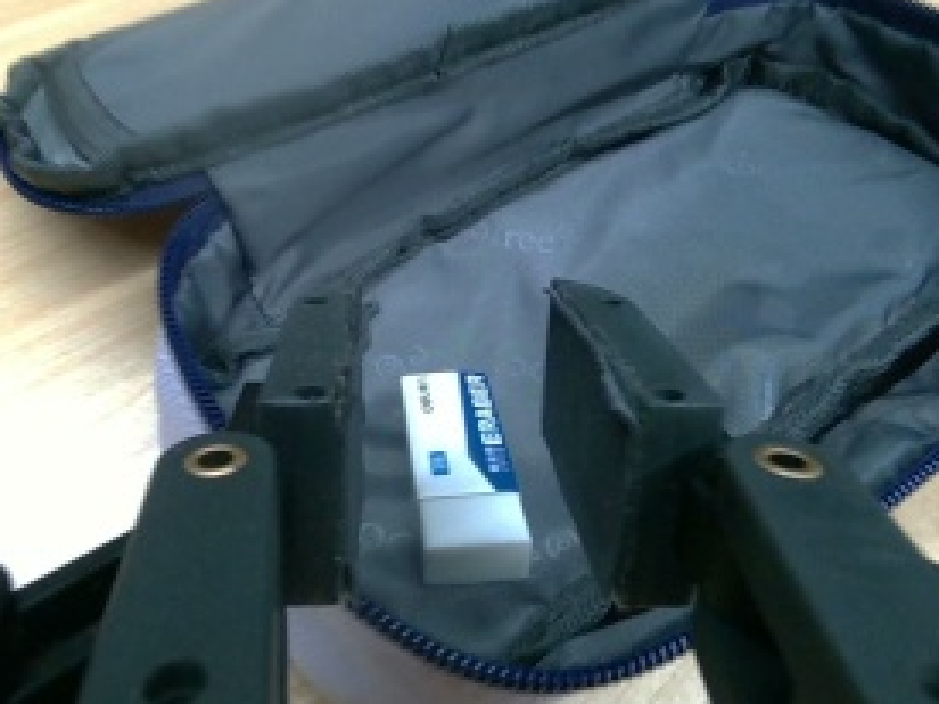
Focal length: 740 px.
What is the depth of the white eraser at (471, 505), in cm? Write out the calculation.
True size ≈ 4.1 cm
Edge pixels: (455, 372), (481, 583)
Size in the image = √((481 - 455)² + (583 - 372)²) = 213 px
Depth = focal length × true size / size in the image = 740 × 4.1 / 213 = 14.2 cm
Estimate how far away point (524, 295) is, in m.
0.182
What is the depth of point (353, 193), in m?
0.179
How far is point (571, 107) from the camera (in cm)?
20.4
